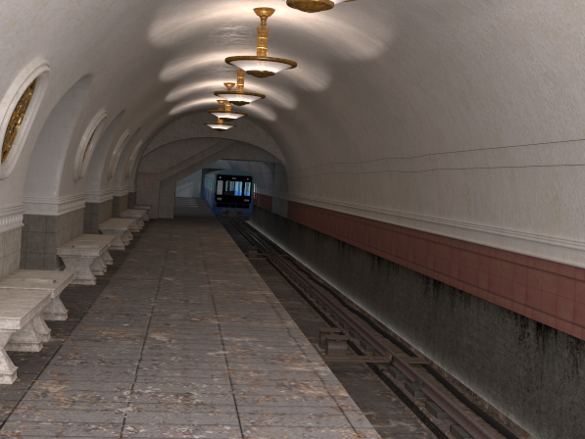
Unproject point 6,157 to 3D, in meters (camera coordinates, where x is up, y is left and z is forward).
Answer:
(0.59, 2.72, 8.29)

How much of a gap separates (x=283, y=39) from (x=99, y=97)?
3.25 meters

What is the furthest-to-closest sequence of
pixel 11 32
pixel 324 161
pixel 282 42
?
pixel 324 161 → pixel 282 42 → pixel 11 32

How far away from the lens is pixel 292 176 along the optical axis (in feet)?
101

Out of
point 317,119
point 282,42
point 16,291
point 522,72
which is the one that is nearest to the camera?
point 16,291

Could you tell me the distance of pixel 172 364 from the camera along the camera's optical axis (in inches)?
300

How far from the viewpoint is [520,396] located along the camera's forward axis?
9.98 meters

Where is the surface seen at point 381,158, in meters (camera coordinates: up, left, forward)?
(1.16, -1.68, 16.31)

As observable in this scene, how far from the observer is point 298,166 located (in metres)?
28.4

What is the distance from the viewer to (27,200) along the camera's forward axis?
12.3 metres

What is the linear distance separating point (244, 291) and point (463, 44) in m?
5.18

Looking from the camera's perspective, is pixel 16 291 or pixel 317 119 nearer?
pixel 16 291

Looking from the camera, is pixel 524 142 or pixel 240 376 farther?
pixel 524 142

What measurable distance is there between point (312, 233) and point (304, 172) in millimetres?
2093

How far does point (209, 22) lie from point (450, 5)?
4731 mm

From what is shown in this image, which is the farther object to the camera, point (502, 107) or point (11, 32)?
point (502, 107)

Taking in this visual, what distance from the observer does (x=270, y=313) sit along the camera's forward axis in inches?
427

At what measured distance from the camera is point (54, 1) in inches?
276

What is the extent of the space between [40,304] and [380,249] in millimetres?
10106

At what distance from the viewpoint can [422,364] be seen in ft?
43.1

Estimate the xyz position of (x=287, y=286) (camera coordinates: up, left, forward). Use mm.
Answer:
(-1777, 128, 23260)

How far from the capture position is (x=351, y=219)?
786 inches

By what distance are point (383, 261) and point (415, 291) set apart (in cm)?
248
